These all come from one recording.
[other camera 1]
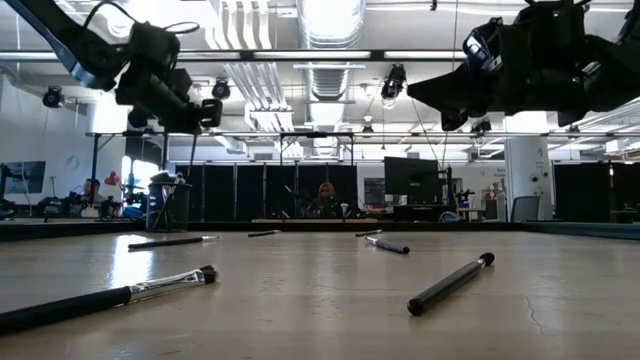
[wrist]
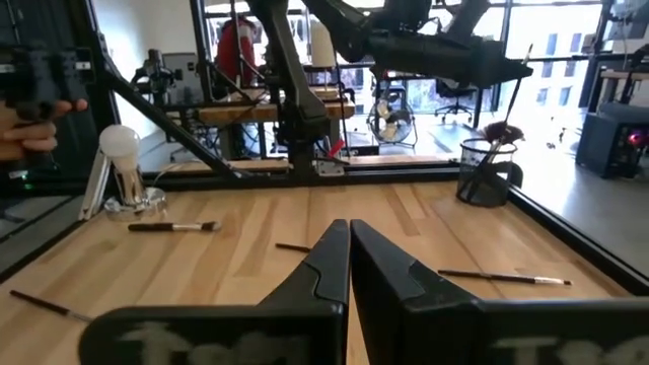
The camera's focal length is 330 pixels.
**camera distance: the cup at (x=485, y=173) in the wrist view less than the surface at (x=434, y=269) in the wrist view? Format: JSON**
{"answer": false}

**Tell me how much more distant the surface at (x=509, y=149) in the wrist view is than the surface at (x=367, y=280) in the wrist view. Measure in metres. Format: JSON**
{"answer_m": 0.46}

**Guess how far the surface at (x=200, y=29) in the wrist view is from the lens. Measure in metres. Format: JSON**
{"answer_m": 1.68}

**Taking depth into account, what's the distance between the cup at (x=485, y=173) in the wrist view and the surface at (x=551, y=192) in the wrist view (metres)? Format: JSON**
{"answer_m": 2.50}

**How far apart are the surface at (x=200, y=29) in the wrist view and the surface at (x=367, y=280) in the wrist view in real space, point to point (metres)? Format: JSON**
{"answer_m": 1.89}

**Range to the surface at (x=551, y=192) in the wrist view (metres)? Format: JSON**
{"answer_m": 2.54}

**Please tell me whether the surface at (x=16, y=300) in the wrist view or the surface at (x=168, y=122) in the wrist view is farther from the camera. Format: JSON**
{"answer": "surface at (x=168, y=122) in the wrist view"}

